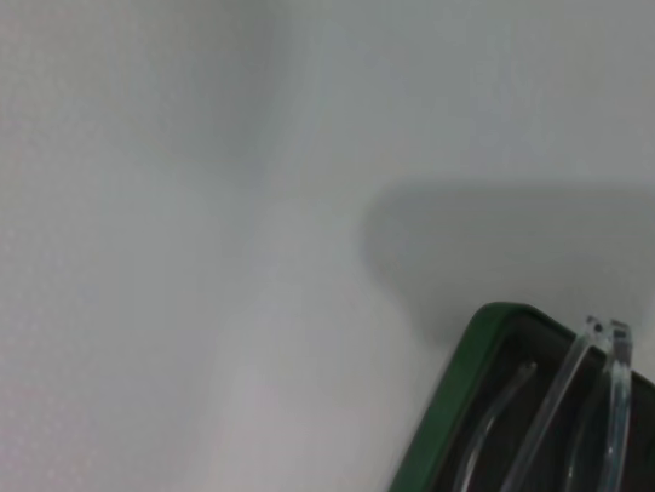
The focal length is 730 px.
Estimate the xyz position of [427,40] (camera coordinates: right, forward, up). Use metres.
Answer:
(0.030, 0.222, 0.062)

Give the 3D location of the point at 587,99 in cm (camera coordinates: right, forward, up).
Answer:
(8.4, 23.5, 4.7)

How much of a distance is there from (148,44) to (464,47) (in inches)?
3.70

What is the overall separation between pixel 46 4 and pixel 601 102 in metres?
0.168

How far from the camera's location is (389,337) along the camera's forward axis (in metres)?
0.213

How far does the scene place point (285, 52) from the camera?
0.210 m

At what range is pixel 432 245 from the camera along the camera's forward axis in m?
0.218

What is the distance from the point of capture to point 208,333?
0.655 ft

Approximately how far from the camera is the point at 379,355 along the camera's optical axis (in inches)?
8.33

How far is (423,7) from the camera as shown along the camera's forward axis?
22.2cm

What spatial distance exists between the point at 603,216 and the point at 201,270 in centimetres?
12.8

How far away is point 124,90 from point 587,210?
0.145m

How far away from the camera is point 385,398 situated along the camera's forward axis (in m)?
0.211

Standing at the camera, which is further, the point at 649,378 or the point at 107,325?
the point at 649,378

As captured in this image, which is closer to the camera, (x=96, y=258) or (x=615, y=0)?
(x=96, y=258)

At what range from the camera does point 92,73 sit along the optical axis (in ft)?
0.643
